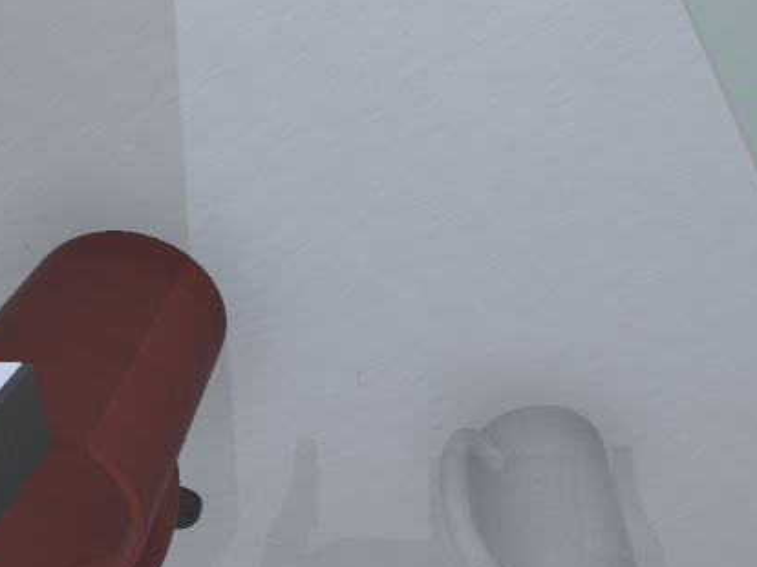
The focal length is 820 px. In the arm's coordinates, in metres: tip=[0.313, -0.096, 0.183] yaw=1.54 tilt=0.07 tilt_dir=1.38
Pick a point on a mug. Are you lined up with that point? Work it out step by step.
Mug: pixel (112, 397)
Going straight down, the gripper lands at: (427, 37)
Error right in the picture ≈ -0.101 m
Error up in the picture ≈ -0.093 m
Picture right, in the arm's axes = (cos(yaw), sin(yaw)) = (cos(1.54), sin(1.54)) = (0.031, 1.000)
Picture up, in the arm's axes = (-sin(yaw), cos(yaw)) = (-1.000, 0.031)
Move = error right * picture right + error up * picture up = -0.101 * (0.031, 1.000) + (-0.093) * (-1.000, 0.031) = (0.090, -0.104) m
Goal = tip + move = (0.313, -0.096) + (0.090, -0.104) = (0.403, -0.200) m
Distance to move = sqrt(0.090^2 + (-0.104)^2) = 0.138 m
Lined up (within 0.02 m)? 0.138 >= 0.02, so no
